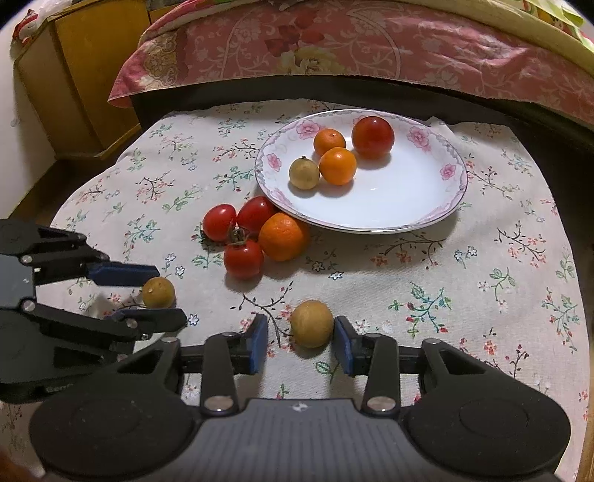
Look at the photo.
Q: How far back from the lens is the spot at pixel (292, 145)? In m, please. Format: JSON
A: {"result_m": 0.260}
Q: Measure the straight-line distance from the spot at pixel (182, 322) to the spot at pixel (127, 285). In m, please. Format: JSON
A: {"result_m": 0.050}
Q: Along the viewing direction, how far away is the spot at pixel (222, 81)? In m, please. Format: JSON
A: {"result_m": 0.343}
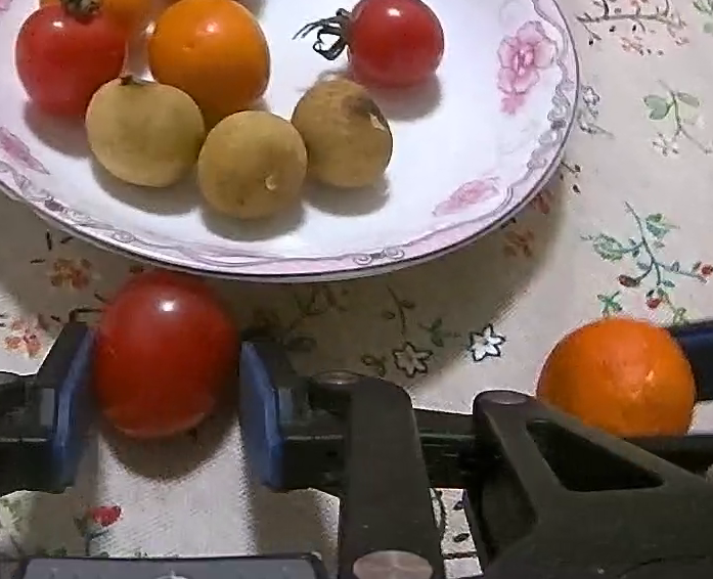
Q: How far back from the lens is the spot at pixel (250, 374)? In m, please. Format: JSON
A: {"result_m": 0.133}
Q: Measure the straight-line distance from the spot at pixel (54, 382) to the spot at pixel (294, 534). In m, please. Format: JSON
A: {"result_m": 0.066}
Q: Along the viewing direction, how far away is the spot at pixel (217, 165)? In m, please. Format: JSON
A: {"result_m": 0.169}
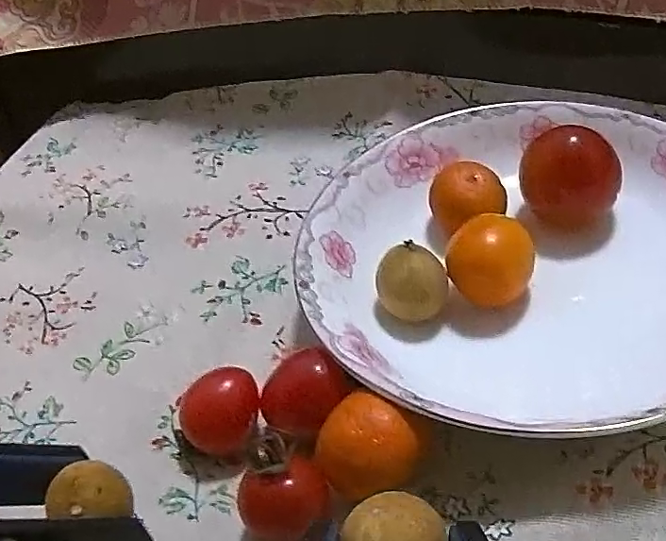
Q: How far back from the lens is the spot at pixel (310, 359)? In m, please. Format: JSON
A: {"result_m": 0.226}
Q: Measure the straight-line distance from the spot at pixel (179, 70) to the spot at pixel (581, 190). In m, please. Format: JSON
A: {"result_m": 0.285}
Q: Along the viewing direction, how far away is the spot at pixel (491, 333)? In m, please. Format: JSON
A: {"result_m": 0.246}
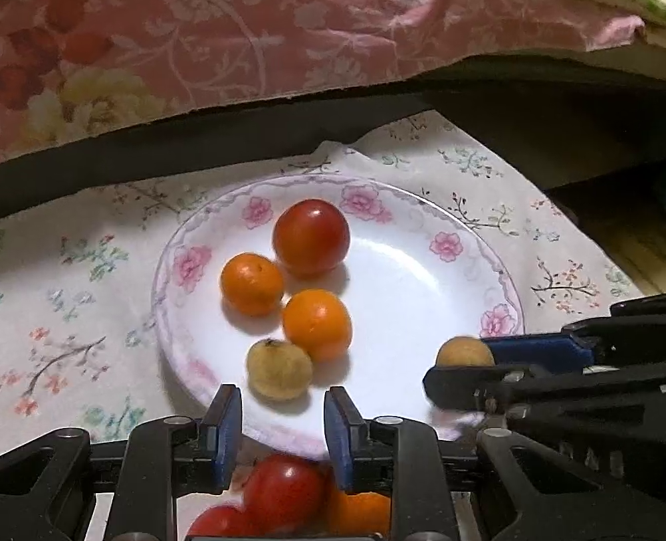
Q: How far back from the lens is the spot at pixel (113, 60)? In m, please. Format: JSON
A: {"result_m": 0.256}
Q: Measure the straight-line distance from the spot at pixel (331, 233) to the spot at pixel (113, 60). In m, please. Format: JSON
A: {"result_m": 0.166}
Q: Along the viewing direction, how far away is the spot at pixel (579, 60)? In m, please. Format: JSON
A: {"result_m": 0.491}
